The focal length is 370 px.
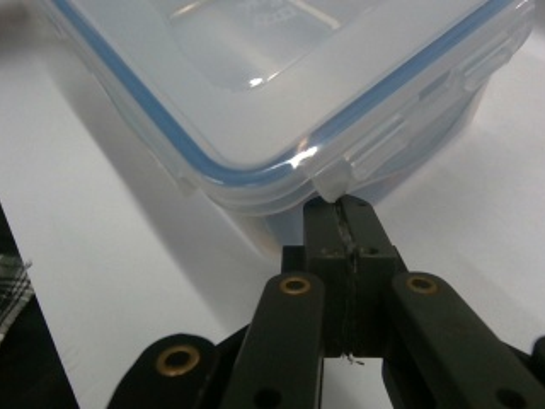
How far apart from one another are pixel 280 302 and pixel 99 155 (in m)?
0.162

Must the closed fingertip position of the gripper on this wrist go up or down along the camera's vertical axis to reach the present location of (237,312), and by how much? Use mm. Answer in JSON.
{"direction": "down", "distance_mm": 35}

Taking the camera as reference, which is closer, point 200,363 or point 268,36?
point 200,363

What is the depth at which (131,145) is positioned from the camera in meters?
0.195

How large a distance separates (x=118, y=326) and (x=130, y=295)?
0.040ft

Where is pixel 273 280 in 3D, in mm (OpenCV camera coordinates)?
(0, 15, 74)

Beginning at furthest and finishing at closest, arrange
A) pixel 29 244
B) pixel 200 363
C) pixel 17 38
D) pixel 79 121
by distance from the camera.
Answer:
pixel 17 38 → pixel 79 121 → pixel 29 244 → pixel 200 363

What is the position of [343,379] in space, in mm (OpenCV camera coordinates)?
(24, 59, 124)

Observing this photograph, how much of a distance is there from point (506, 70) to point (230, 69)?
14.2 centimetres

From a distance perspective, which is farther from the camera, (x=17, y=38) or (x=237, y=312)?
(x=17, y=38)

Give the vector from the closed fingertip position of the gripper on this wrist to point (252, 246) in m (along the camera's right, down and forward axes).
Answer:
(-0.026, 0.011, 0.043)

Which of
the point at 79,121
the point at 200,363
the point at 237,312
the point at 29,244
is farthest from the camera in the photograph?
the point at 79,121

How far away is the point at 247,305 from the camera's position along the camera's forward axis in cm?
14.3

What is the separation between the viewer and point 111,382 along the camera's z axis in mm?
140

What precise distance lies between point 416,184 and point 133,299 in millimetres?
125

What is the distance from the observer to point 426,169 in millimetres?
154

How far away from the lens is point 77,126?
0.686 ft

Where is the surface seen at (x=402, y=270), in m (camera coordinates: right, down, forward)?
(0.029, 0.015, 0.080)

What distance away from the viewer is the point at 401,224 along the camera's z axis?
0.145 metres

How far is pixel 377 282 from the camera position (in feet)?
0.252

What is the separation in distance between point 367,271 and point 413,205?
3.22 inches

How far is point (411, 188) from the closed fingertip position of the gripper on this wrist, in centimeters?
5.9

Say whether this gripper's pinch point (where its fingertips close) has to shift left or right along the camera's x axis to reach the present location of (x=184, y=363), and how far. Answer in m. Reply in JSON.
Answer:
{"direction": "left", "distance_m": 0.031}

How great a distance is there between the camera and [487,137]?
0.155 meters

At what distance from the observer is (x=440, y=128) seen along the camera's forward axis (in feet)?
0.528

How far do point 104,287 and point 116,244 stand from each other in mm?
19
